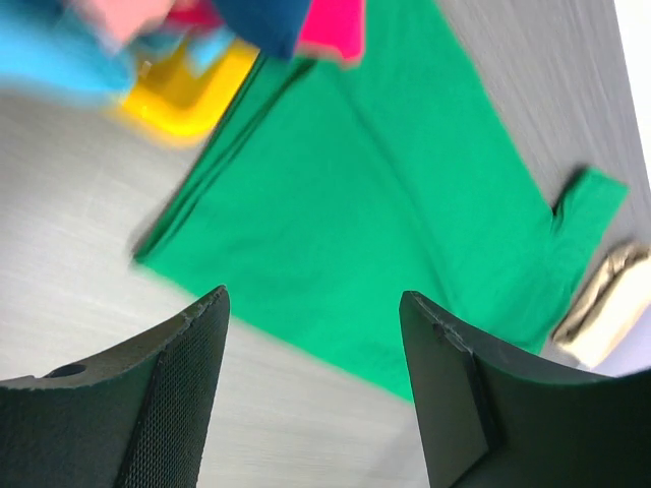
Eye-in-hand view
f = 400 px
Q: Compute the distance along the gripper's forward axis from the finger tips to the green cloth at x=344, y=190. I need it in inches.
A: 6.0 inches
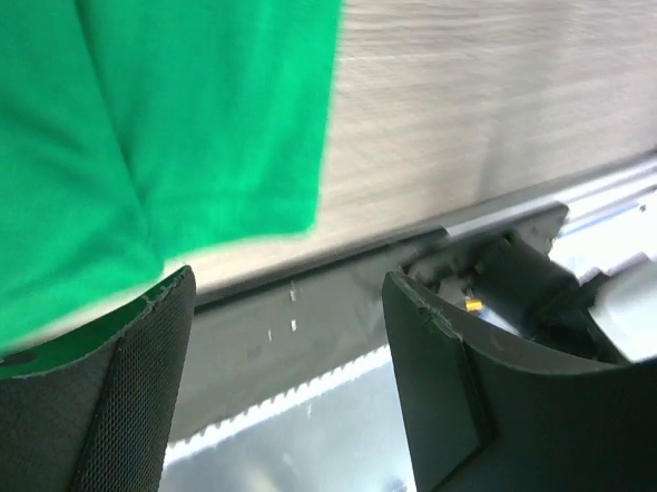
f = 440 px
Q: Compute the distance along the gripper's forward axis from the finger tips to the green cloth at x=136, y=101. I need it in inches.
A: 2.5 inches
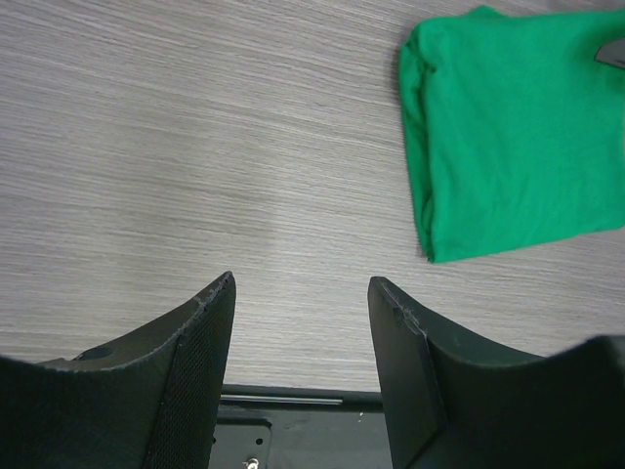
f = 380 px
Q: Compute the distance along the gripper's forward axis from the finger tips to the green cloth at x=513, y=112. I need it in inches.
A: 9.1 inches
